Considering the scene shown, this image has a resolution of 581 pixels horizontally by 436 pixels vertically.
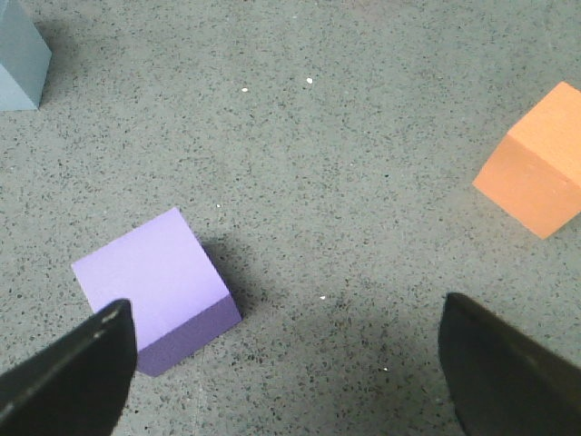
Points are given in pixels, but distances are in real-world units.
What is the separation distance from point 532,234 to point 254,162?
0.197 meters

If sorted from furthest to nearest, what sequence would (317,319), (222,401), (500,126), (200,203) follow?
(500,126) > (200,203) > (317,319) > (222,401)

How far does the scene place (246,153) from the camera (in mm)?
333

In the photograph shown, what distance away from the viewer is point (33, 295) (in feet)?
0.938

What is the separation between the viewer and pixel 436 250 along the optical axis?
0.298 m

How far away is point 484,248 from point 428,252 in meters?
0.037

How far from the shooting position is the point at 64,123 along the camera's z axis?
1.136 feet

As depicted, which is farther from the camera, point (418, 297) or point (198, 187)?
point (198, 187)

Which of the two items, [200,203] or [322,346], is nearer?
[322,346]

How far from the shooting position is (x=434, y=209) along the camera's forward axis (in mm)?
311

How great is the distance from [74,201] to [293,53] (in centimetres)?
20.8

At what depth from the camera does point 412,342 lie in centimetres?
27.2

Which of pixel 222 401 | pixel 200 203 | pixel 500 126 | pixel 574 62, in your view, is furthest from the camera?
pixel 574 62

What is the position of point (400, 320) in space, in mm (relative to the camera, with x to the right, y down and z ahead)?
(70, 70, 277)

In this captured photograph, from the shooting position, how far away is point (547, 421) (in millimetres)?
73

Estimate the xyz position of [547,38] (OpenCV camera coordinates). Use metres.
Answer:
(0.221, -0.143, 0.382)

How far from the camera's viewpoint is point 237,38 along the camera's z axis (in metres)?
0.384

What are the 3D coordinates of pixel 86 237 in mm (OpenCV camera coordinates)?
(-136, 20, 303)

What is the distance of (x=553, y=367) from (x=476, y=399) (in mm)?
23

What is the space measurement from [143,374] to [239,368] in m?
0.056

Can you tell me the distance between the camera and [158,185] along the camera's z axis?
0.321 metres

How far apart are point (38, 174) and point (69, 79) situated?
3.52 inches

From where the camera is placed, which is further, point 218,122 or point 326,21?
point 326,21
